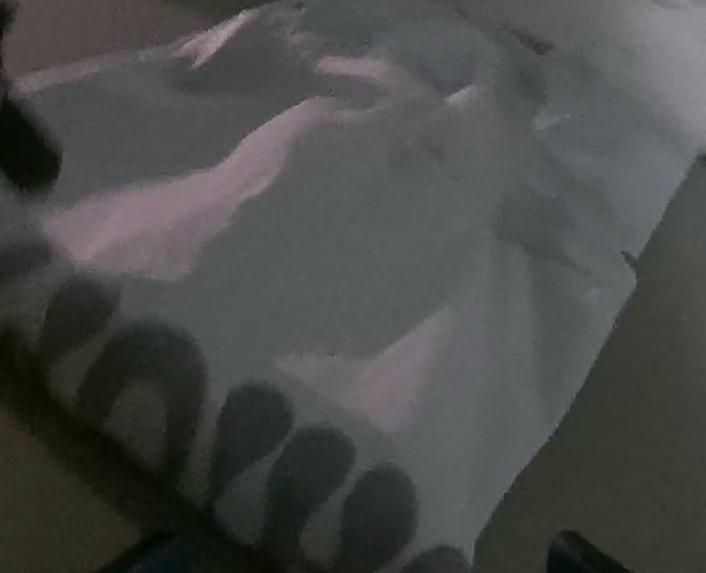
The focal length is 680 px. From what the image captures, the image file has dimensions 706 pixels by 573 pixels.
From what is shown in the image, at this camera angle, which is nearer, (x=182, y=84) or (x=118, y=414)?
(x=118, y=414)

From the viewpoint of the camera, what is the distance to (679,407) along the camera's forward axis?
277mm

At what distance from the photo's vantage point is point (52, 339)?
0.625ft

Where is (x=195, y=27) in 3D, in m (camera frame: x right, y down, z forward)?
(-0.094, -0.158, 0.383)

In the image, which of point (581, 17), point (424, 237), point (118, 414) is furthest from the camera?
point (581, 17)

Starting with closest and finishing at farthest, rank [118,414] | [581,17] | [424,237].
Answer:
[118,414], [424,237], [581,17]

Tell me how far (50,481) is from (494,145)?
10.02 inches

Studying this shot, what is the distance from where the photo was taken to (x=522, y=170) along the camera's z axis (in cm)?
33.0

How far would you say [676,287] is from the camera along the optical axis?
351 mm

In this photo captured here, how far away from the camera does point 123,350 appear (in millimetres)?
186

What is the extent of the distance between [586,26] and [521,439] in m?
0.396

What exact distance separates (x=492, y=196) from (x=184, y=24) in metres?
0.217

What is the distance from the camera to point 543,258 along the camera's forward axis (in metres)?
0.293

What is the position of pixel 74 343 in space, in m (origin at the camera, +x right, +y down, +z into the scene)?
(-0.082, 0.015, 0.189)

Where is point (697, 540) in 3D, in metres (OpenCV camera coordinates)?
(0.134, 0.095, 0.225)

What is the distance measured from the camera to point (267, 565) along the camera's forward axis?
6.75 inches

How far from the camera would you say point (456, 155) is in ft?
1.019

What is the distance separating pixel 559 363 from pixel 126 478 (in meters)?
0.168

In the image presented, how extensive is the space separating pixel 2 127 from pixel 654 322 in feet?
0.971

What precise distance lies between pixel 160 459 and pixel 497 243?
168 mm

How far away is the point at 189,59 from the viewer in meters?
0.327

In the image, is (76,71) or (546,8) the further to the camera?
(546,8)

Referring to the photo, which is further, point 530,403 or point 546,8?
point 546,8
